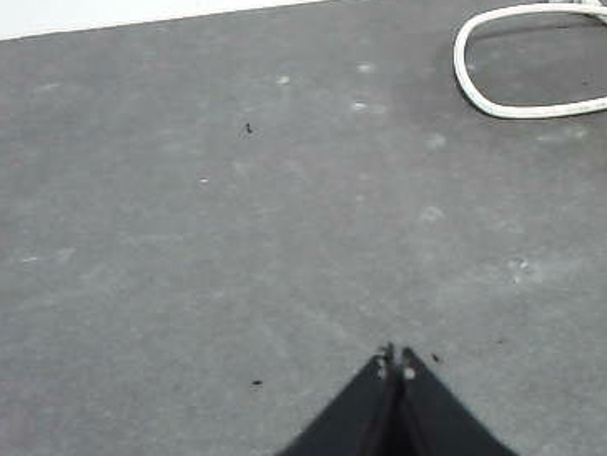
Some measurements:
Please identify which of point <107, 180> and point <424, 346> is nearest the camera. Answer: That would be point <424, 346>.
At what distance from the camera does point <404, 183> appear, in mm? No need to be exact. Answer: Somewhere near 430 millimetres.
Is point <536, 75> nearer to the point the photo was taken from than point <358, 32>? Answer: Yes
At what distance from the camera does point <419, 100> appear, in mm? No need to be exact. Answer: Approximately 525 millimetres.
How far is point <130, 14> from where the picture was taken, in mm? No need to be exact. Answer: It's roughly 756 millimetres from the lens.
